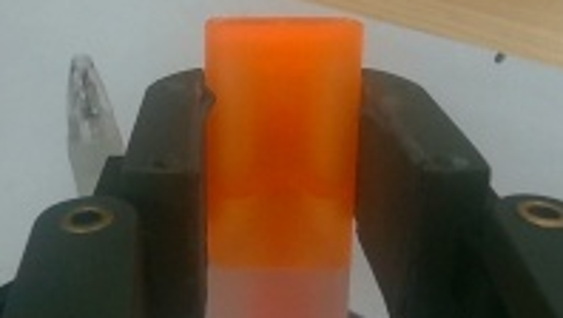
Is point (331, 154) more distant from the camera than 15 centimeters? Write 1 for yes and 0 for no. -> 0
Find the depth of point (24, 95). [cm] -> roughly 29.5 centimeters
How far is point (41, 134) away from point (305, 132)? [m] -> roughly 0.219 meters
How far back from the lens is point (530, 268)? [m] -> roughly 0.067 meters
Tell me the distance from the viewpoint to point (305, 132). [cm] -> roughly 9.6 centimeters
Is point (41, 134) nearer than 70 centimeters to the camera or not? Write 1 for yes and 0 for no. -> 1
